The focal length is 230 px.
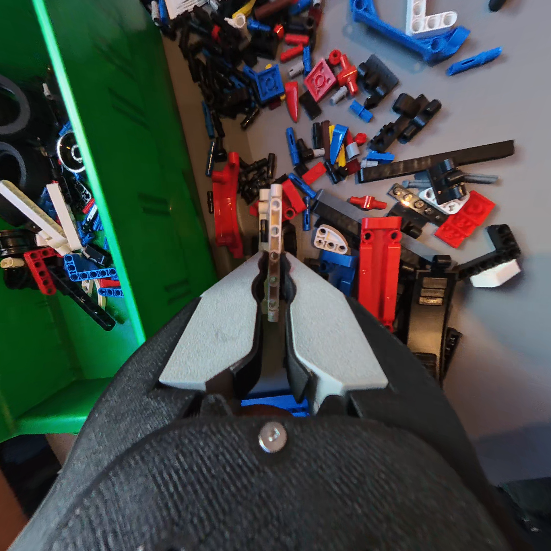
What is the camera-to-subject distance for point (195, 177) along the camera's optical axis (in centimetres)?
18.0

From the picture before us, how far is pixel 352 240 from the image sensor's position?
16.4 cm

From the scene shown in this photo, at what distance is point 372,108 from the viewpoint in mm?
150

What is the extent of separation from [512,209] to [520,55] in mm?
85

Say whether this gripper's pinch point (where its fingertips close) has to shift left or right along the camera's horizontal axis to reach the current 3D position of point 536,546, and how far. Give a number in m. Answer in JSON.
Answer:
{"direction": "right", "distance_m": 0.376}

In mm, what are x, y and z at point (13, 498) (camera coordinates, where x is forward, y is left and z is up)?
(240, 271, -231)

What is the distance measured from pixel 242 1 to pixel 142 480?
0.792ft

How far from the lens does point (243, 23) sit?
15.2cm

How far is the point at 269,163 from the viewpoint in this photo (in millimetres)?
163

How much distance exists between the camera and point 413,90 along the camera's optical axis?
0.474ft

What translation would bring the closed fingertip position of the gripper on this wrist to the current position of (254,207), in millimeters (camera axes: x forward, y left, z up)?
(20, 15, 36)

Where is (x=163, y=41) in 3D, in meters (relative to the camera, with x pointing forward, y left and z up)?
(0.167, 0.081, 0.169)

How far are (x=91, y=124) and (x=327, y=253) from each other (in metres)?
0.138

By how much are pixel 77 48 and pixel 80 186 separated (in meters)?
0.140

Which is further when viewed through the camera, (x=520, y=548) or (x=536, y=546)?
(x=536, y=546)

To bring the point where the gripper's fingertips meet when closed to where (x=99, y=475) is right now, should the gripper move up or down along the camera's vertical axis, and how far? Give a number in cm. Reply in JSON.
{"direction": "down", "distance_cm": 5.6}

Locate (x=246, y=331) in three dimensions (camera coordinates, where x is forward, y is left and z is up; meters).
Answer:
(0.080, 0.010, -0.019)

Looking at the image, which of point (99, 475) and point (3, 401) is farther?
point (3, 401)

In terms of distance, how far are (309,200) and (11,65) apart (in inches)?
9.49

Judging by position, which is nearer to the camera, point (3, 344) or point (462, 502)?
point (462, 502)

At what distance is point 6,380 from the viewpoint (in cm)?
19.6

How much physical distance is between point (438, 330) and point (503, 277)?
1.90 inches

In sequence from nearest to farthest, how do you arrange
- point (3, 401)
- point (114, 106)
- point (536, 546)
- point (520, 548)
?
point (520, 548) → point (114, 106) → point (3, 401) → point (536, 546)

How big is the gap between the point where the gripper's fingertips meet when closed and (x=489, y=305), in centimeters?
15.0

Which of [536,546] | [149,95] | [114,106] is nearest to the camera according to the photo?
[114,106]

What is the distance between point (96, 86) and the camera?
0.306 feet

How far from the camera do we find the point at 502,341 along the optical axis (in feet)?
0.525
